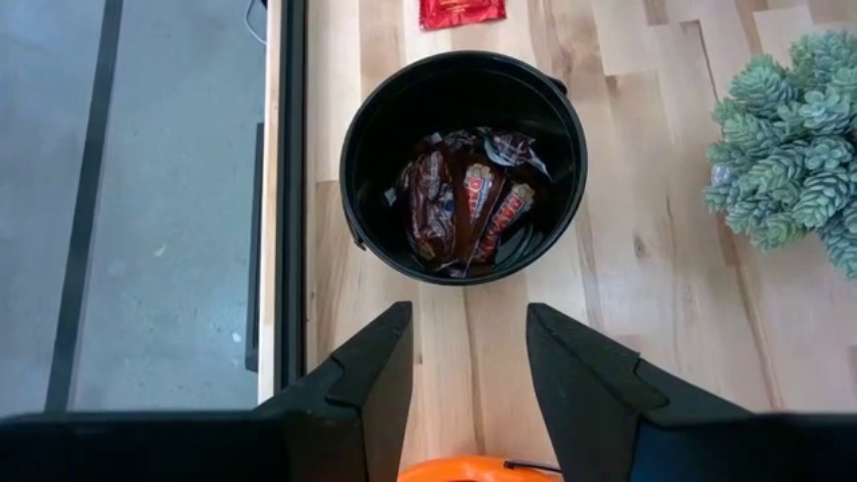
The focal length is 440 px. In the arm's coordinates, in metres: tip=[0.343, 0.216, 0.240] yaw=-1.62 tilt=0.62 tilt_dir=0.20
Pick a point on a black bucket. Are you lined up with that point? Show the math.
Black bucket: at (465, 89)
Where the gripper would land, going straight down: (501, 345)
Error right in the image ≈ -0.015 m
Error up in the image ≈ 0.166 m
Image right, in the arm's axes = (cos(yaw), sin(yaw)) = (cos(-1.62), sin(-1.62)) = (-0.049, -0.999)
Image up, in the arm's axes = (-sin(yaw), cos(yaw)) = (0.999, -0.049)
Move = error right · image right + error up · image up = -0.015 · (-0.049, -0.999) + 0.166 · (0.999, -0.049) = (0.167, 0.007) m
Goal = tip + move = (0.343, 0.216) + (0.167, 0.007) = (0.510, 0.223) m
Length of the move = √(0.167² + 0.007²) = 0.167 m
Lined up (within 0.02 m)? 0.167 ≥ 0.02, so no
